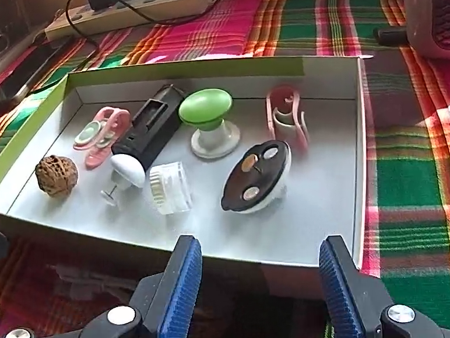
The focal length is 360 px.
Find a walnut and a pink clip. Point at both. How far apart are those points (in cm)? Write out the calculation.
Walnut: pixel (56, 173), depth ≈ 20.4 cm
Pink clip: pixel (287, 126), depth ≈ 21.5 cm
Offset in the image plane ≈ 14.9 cm
Depth offset = 21.5 - 20.4 = 1.1 cm
Straight-line distance = sqrt(offset in the image plane^2 + depth offset^2) = sqrt(14.9^2 + 1.1^2) = 14.9 cm
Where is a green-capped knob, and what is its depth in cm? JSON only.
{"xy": [206, 108], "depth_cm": 21.0}
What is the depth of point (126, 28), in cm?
43.2
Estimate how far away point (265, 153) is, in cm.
19.6
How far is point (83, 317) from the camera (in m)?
0.158
